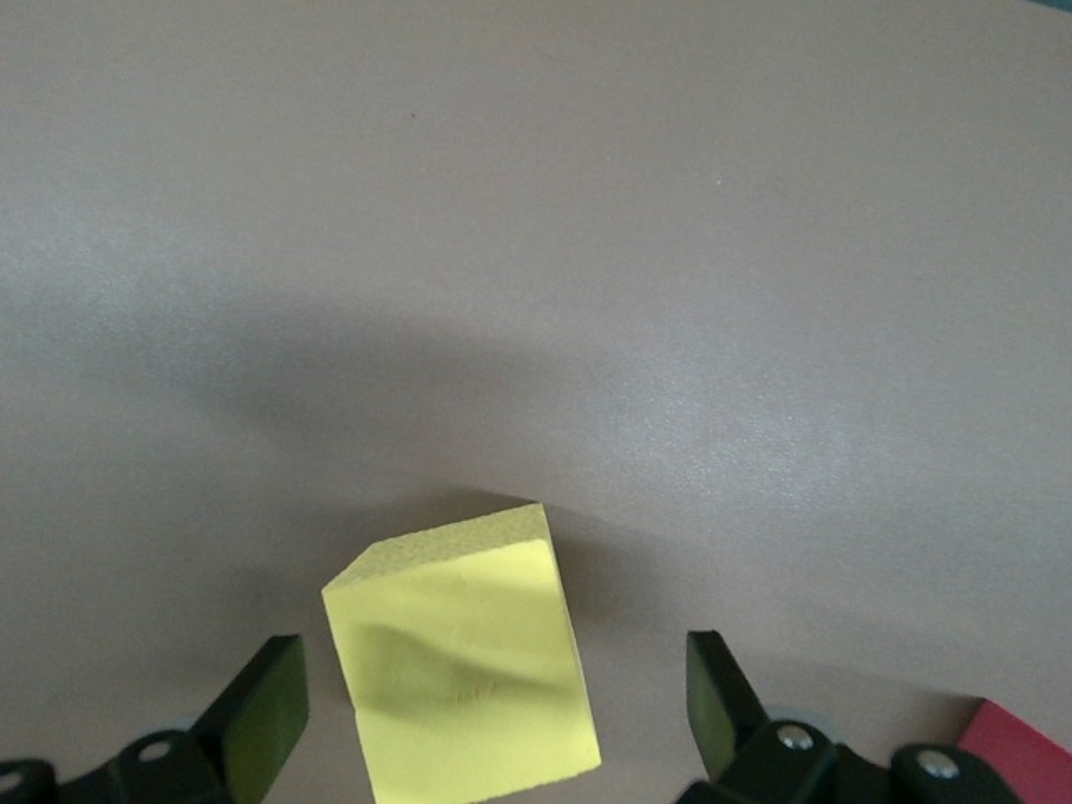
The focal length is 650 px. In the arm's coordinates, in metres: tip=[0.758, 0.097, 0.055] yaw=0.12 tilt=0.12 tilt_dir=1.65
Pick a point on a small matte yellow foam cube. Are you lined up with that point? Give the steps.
Small matte yellow foam cube: at (453, 632)
Spot straight below the gripper: (497, 640)
Error right in the image: about -0.011 m
Error up in the image: about 0.002 m
Image right, in the arm's axes = (cos(yaw), sin(yaw)) = (cos(0.12), sin(0.12)) = (0.993, 0.120)
Image up, in the arm's axes = (-sin(yaw), cos(yaw)) = (-0.120, 0.993)
Move = error right * image right + error up * image up = -0.011 * (0.993, 0.120) + 0.002 * (-0.120, 0.993) = (-0.011, 0.001) m
Target = tip + move = (0.758, 0.097) + (-0.011, 0.001) = (0.747, 0.098) m
Length of the move = sqrt((-0.011)^2 + 0.001^2) = 0.011 m
Lined up (within 0.02 m)? 0.011 < 0.02, so yes
